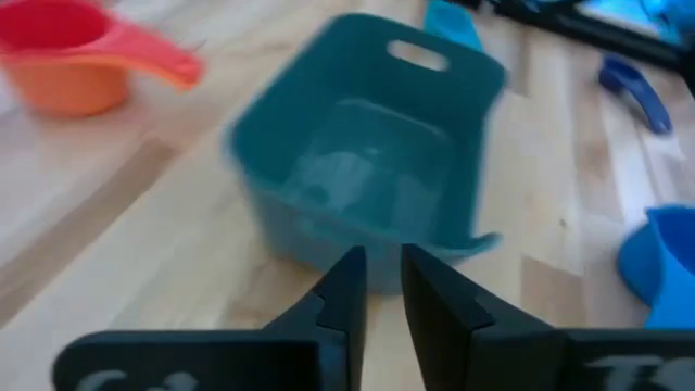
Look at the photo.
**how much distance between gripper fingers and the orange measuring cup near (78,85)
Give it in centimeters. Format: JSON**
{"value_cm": 27.1}

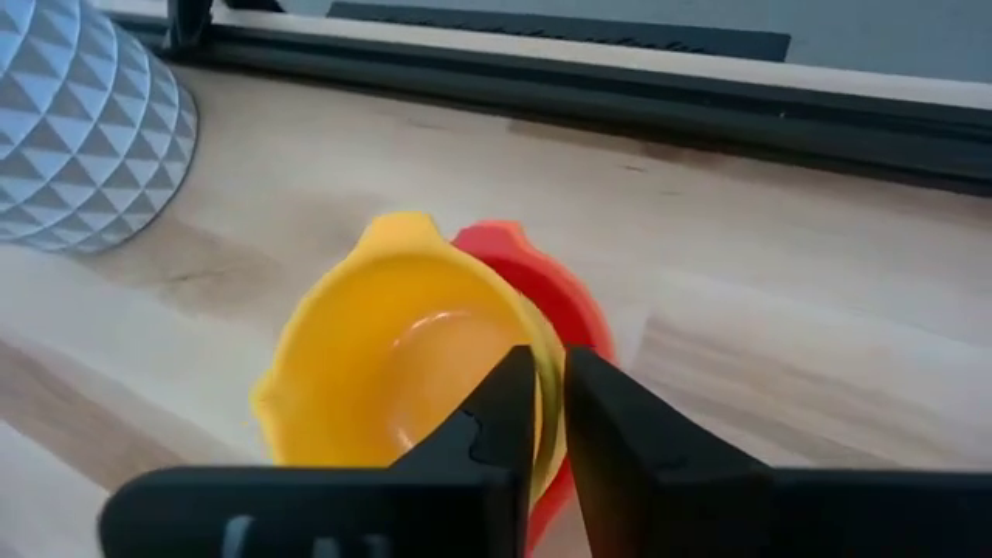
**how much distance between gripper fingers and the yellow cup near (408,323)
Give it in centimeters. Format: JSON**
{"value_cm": 4.1}

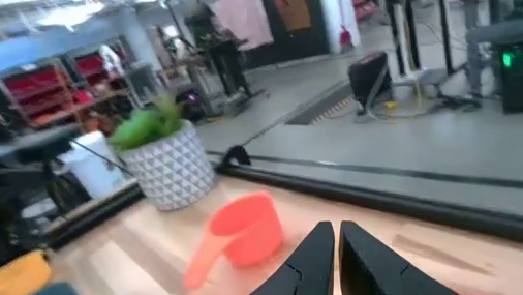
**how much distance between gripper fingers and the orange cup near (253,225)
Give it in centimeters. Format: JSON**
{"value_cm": 27.8}

